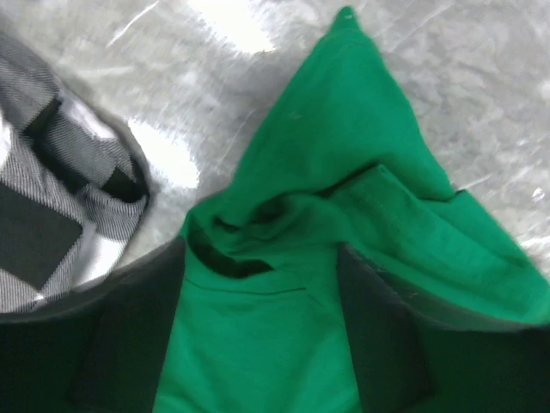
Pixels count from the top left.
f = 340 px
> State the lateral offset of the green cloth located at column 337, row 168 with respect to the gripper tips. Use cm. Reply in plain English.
Around 3.6 centimetres right.
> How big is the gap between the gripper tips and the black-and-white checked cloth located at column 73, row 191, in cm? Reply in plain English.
Close to 9.0 centimetres.
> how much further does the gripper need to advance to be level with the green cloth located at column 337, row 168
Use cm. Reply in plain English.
3.7 centimetres.
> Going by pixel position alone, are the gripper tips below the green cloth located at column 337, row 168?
Yes.
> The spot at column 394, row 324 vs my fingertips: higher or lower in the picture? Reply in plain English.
In the picture, the spot at column 394, row 324 appears lower than the fingertips.
